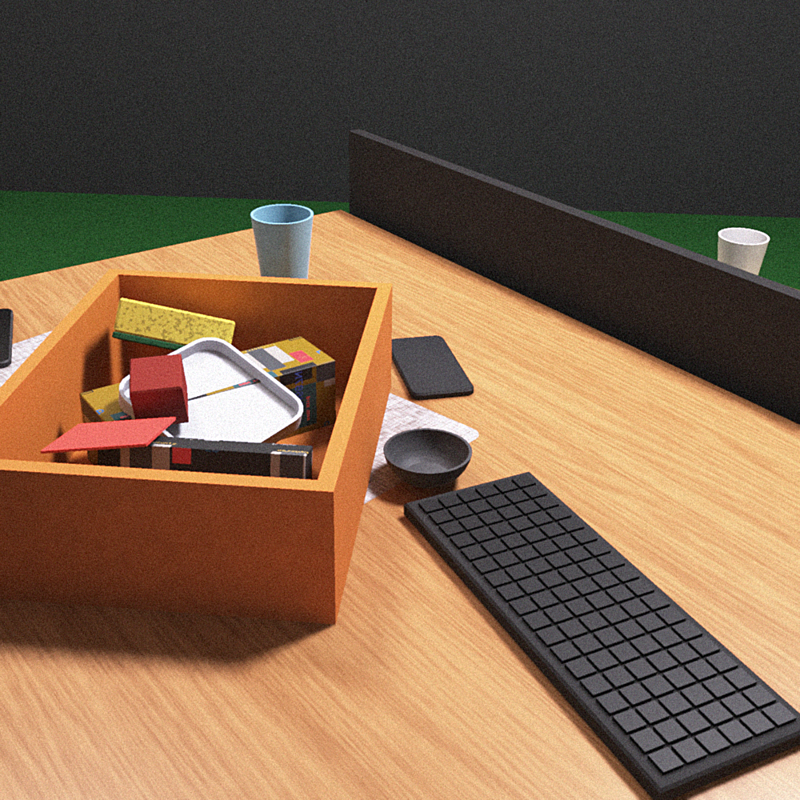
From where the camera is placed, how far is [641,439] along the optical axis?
109.3cm

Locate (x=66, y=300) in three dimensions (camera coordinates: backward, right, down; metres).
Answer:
(-1.384, -0.423, -0.126)

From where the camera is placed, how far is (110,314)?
112.4cm

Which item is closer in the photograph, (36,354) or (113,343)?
(36,354)

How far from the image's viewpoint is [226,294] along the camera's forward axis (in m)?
1.139

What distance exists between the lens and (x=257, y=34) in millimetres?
4377

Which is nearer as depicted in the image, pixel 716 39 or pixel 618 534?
pixel 618 534

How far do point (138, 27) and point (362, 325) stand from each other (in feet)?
12.103

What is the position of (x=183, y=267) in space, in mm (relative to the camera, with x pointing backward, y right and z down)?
(-1491, -295, -181)

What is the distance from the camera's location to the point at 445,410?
3.741 ft

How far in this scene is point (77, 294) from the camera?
4.596 ft

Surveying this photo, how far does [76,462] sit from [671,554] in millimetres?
550

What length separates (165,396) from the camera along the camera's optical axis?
0.934m

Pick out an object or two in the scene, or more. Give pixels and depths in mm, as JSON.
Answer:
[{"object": "tile", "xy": [110, 435], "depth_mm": 879}, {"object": "cup", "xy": [282, 240], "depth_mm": 1335}]

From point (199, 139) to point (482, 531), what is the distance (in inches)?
156.34

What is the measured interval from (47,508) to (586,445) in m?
0.523

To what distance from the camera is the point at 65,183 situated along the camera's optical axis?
4718 millimetres

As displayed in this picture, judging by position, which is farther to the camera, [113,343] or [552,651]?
[113,343]
